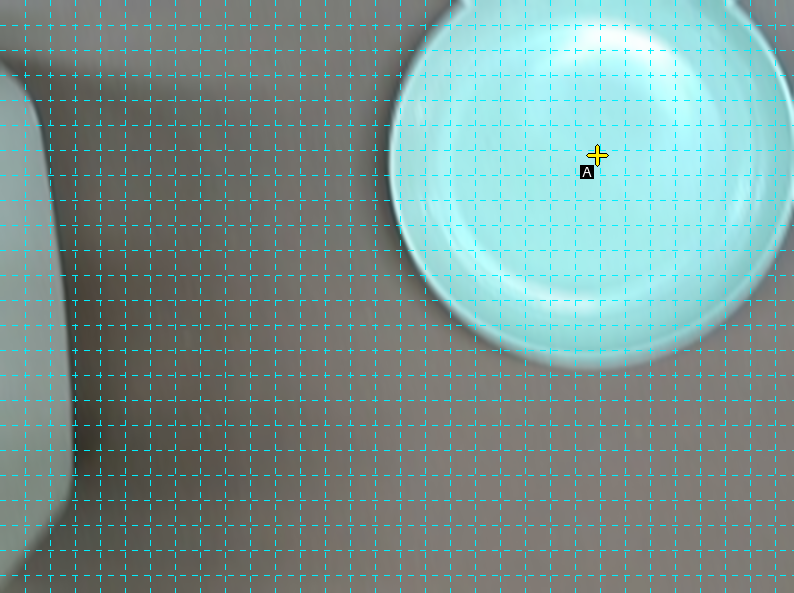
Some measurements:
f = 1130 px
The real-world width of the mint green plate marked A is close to 20.0 centimeters.
